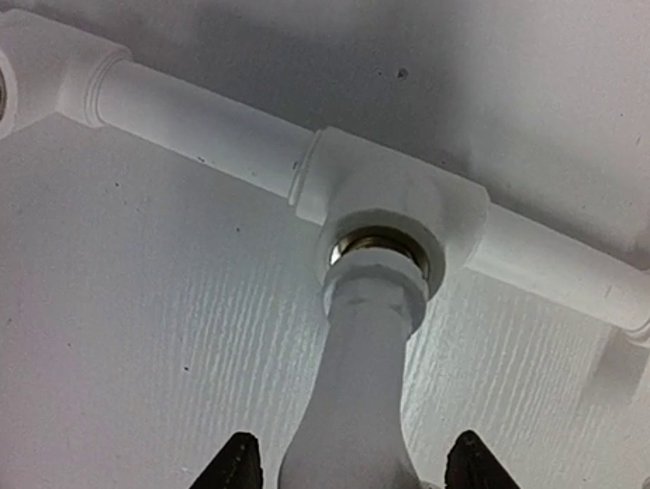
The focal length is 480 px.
- depth to the surface at (625, 462): 20.2 cm
- closer one (the socket at (379, 247), the surface at (512, 226)): the socket at (379, 247)
- depth at the white faucet at (369, 343): 10.2 cm
- the surface at (467, 236) distance to camera: 15.7 cm
- range to the surface at (594, 213): 18.1 cm
- the surface at (514, 454) distance to camera: 20.3 cm
